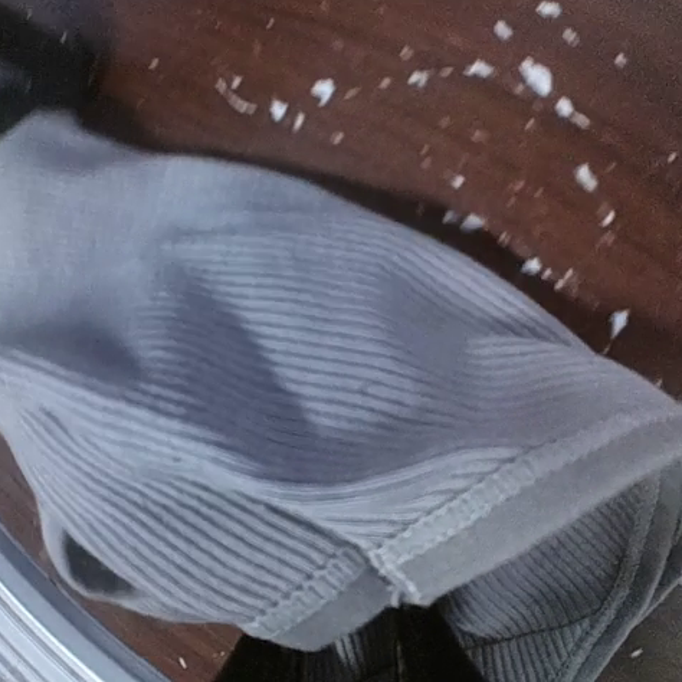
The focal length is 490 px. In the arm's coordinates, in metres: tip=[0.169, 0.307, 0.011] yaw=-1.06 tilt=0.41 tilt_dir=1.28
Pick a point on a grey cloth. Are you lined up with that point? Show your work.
Grey cloth: pixel (295, 416)
Where the gripper would land: (353, 582)
Offset right in the picture ≈ 0.001 m
Offset up in the picture ≈ 0.047 m
Picture right, in the arm's axes = (cos(yaw), sin(yaw)) = (cos(-1.06), sin(-1.06)) = (0.489, -0.872)
Picture up, in the arm's axes = (-sin(yaw), cos(yaw)) = (0.872, 0.489)
Move = offset right * picture right + offset up * picture up = 0.001 * (0.489, -0.872) + 0.047 * (0.872, 0.489) = (0.041, 0.022) m
Target = tip + move = (0.169, 0.307) + (0.041, 0.022) = (0.210, 0.329) m
Distance to move = sqrt(0.041^2 + 0.022^2) = 0.047 m
Lined up (within 0.02 m)? 0.047 >= 0.02, so no
